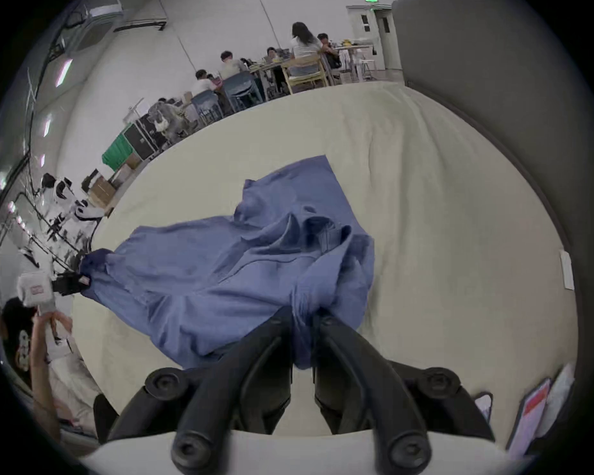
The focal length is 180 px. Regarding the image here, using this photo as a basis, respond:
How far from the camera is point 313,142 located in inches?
16.45

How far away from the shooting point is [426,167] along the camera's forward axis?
27.3 centimetres

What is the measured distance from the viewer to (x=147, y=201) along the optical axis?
23.28 inches

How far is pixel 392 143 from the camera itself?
33.4 centimetres

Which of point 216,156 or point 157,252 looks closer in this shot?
point 157,252

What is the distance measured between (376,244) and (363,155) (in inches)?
8.33

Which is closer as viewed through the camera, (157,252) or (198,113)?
(157,252)

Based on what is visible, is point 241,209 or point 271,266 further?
point 241,209

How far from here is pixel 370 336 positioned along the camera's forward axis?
170 millimetres

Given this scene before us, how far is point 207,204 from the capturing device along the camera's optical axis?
0.40 m

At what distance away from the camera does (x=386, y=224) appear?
238mm

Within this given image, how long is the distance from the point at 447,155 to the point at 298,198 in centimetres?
33.5

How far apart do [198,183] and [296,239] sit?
450 mm

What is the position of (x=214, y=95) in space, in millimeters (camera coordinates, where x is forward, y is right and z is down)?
(2318, -1440, -2432)

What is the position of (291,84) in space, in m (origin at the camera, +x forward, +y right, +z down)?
(1.996, -0.094, -2.162)

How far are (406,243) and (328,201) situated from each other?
0.433 ft

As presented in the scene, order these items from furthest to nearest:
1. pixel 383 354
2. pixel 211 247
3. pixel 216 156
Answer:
pixel 216 156 → pixel 211 247 → pixel 383 354

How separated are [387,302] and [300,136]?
1.504ft

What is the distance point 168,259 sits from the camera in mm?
300

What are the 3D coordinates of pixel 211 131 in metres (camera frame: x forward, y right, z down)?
(0.877, -0.502, -0.616)

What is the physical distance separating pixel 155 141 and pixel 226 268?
5.81 metres

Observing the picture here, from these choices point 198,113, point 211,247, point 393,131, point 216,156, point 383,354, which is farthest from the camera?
point 198,113

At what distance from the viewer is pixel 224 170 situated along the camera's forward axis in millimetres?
475
